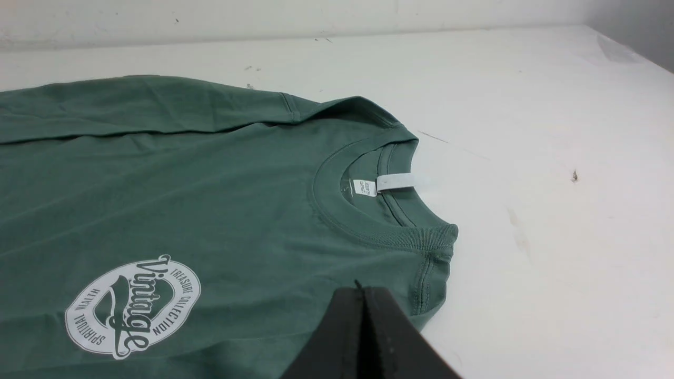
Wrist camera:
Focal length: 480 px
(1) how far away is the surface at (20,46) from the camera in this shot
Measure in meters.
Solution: Its depth is about 0.671 meters.
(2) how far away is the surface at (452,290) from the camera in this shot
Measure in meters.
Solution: Its depth is about 0.306 meters.
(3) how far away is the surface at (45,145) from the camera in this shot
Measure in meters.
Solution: Its depth is about 0.442 meters.
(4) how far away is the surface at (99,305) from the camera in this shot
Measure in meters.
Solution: Its depth is about 0.298 meters.
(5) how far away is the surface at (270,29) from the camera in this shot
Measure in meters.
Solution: Its depth is about 0.685 meters.
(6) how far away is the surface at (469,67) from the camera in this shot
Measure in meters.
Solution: Its depth is about 0.603 meters.
